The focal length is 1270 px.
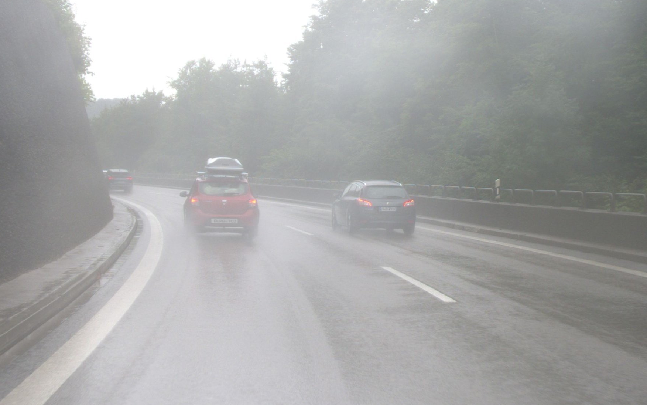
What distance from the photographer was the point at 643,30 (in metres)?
51.4

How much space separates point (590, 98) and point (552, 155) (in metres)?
13.2

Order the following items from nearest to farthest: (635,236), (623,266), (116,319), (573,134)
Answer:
(116,319)
(623,266)
(635,236)
(573,134)

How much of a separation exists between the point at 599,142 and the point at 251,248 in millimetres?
28352

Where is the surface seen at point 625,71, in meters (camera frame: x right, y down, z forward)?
(12.33, -5.29, 51.82)

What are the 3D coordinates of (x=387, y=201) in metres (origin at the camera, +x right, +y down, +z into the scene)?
(1.64, -0.04, 32.71)

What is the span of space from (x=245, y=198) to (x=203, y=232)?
47.8 inches

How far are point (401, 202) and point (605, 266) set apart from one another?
10412 mm

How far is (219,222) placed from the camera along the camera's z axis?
1127 inches

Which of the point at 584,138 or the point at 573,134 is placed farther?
the point at 584,138

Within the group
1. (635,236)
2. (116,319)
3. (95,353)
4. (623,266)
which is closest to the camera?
(95,353)

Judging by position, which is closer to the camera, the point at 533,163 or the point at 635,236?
the point at 635,236

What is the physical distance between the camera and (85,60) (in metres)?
49.1

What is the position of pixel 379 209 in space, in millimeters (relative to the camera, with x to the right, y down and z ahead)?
(1450, 174, 32705)

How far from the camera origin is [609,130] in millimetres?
53802

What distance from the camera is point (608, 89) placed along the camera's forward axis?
2194 inches

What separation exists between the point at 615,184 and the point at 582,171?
4.00 meters

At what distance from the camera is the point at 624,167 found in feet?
175

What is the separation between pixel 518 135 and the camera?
51376 mm

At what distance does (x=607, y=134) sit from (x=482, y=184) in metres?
7.21

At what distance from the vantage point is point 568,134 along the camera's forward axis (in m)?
50.1

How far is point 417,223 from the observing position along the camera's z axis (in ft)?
108
